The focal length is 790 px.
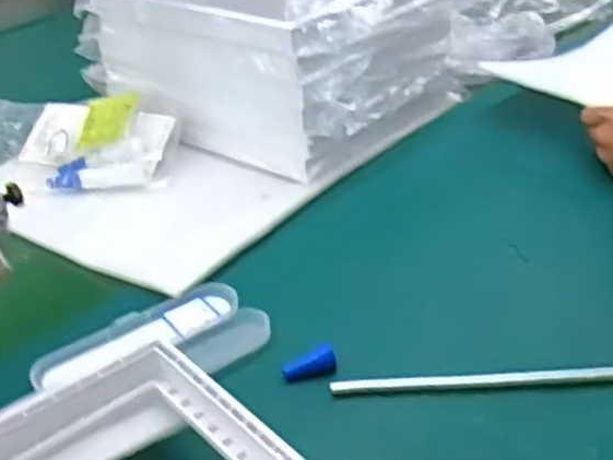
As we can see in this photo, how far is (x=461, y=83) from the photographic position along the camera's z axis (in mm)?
948

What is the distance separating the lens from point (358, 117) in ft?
2.619

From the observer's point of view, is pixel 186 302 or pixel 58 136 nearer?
pixel 186 302

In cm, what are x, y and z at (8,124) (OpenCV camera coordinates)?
(-35.5, -12.6, 92.5)

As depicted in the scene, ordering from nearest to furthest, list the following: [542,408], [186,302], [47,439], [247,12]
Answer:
[47,439] → [542,408] → [186,302] → [247,12]

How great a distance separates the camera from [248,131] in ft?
2.707

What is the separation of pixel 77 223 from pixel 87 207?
4.2 cm

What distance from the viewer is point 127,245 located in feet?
2.314

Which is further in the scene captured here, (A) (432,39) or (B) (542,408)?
(A) (432,39)

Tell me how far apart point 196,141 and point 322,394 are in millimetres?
399

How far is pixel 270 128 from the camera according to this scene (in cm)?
80.3

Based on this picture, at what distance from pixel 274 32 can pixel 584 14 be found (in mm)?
573

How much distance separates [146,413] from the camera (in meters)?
0.499

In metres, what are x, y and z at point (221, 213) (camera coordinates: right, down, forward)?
(-0.083, -0.016, 0.767)

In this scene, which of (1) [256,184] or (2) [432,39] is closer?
(1) [256,184]

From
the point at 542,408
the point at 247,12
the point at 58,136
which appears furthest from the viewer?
the point at 58,136

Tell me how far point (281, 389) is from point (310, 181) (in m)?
0.283

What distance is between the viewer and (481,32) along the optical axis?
38.74 inches

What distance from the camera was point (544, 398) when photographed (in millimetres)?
571

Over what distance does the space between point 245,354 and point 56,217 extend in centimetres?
26.6

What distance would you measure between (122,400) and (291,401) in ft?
0.389

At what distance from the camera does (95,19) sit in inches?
35.68

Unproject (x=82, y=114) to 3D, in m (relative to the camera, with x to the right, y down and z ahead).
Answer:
(-0.263, -0.136, 0.918)
